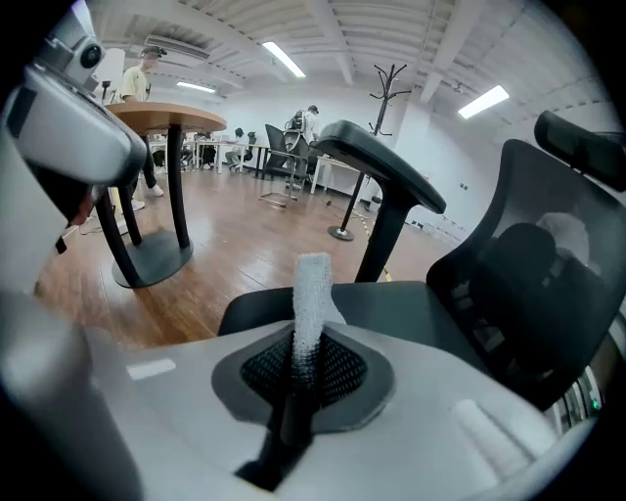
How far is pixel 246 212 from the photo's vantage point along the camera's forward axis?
1.484 m

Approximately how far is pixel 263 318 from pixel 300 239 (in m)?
1.147

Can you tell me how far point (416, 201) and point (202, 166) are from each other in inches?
187.48

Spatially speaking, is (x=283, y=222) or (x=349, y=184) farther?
(x=349, y=184)

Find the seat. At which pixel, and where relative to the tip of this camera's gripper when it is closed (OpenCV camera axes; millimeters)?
(411, 305), offset (180, 49, 109)

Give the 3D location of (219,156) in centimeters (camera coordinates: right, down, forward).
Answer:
(-229.1, -227.7, 303.6)

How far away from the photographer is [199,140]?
2.836 m

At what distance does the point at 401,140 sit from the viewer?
94.07 inches

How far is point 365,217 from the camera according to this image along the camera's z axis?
2362 millimetres

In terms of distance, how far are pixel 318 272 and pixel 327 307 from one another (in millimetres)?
23

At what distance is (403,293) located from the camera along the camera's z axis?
0.775 ft

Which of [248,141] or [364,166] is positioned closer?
[364,166]

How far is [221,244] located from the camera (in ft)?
3.158

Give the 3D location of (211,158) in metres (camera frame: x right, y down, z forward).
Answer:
(-2.694, -2.413, 3.233)

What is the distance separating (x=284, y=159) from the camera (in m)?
1.640

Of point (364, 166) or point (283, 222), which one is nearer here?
point (364, 166)

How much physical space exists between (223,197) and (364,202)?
2.830 m

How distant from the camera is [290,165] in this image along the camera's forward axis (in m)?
1.639
